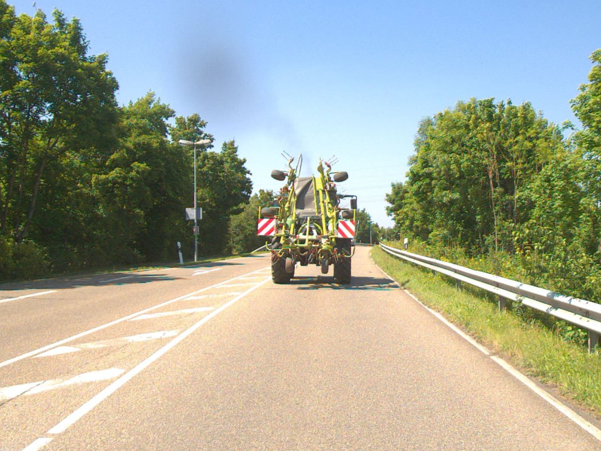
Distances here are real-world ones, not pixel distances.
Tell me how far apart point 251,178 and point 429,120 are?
2208 cm

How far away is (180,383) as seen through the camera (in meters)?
6.96

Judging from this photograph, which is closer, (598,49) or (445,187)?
(598,49)

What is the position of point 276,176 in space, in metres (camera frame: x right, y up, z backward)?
(-0.65, 1.26, -18.71)

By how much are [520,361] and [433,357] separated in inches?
39.2

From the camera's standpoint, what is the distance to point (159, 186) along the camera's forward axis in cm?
4508

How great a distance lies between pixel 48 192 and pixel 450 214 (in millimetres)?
22508

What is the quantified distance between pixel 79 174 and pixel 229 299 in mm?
21109

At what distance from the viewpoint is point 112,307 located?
13796 millimetres

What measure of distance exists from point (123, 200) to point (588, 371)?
37.6 meters

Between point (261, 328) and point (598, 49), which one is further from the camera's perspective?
point (261, 328)

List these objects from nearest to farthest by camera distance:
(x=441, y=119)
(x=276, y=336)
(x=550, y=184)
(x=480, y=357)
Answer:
(x=480, y=357), (x=276, y=336), (x=550, y=184), (x=441, y=119)

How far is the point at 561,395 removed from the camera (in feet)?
21.0

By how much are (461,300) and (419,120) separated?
34.8 metres

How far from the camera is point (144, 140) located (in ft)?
131

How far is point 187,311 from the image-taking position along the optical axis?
13120 millimetres

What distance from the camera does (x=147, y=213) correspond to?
45.6 m

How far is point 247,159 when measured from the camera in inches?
2425

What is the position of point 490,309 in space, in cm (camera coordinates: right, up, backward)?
(319, -134, -1148)

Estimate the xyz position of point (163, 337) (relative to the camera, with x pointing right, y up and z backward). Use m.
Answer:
(-1.94, -1.51, -9.95)

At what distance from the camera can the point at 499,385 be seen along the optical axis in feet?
22.4

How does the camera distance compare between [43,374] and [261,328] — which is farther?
[261,328]

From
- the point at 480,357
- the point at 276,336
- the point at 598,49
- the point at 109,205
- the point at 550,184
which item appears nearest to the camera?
the point at 598,49
